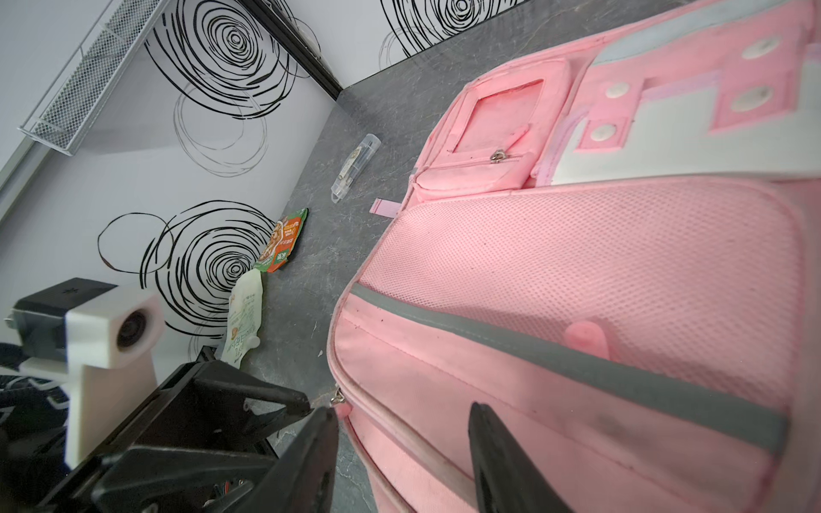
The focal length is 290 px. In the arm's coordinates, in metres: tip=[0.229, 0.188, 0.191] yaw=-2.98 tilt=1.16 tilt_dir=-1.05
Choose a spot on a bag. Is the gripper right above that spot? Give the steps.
Bag: pixel (611, 308)
Spot straight below the gripper: (452, 424)
Error right in the image ≈ 0.067 m
Error up in the image ≈ 0.037 m
Image right, in the arm's axes = (cos(yaw), sin(yaw)) = (cos(-2.98), sin(-2.98)) = (-0.987, -0.161)
Image up, in the arm's axes = (-sin(yaw), cos(yaw)) = (0.161, -0.987)
Move = error right · image right + error up · image up = 0.067 · (-0.987, -0.161) + 0.037 · (0.161, -0.987) = (-0.060, -0.047) m
Target = tip + move = (0.229, 0.188) + (-0.060, -0.047) = (0.169, 0.141) m
Length of the move = √((-0.060)² + (-0.047)²) = 0.076 m
Lined up (within 0.02 m)? 0.076 ≥ 0.02, so no
